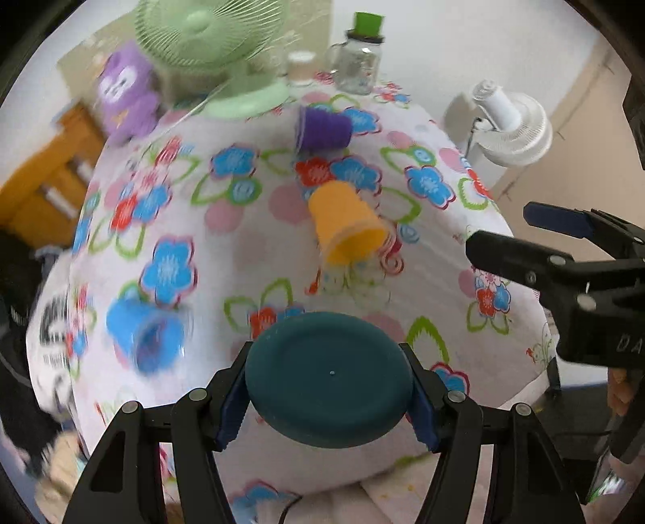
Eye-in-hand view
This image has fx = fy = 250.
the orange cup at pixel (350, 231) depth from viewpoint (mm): 213
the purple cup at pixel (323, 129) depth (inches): 11.1
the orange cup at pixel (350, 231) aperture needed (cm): 6.0
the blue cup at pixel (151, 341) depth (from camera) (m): 0.219
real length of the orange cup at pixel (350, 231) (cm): 8.8
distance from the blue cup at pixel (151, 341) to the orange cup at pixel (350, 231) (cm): 24.1
